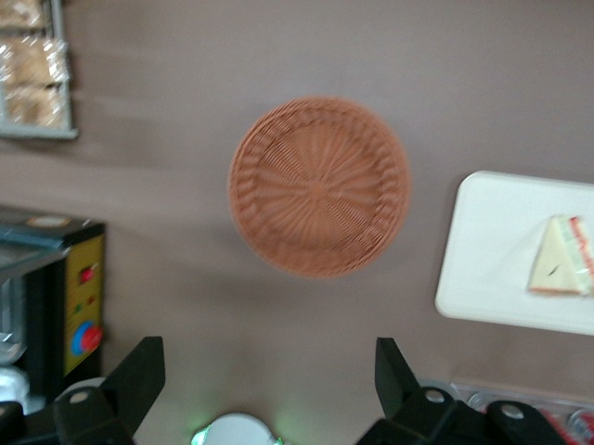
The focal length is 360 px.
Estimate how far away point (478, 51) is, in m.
0.577
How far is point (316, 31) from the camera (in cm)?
58.4
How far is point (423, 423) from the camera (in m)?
0.092
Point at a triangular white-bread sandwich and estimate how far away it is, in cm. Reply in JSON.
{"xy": [563, 264], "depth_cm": 63.7}
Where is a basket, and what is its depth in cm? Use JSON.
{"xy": [320, 176], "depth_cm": 62.1}
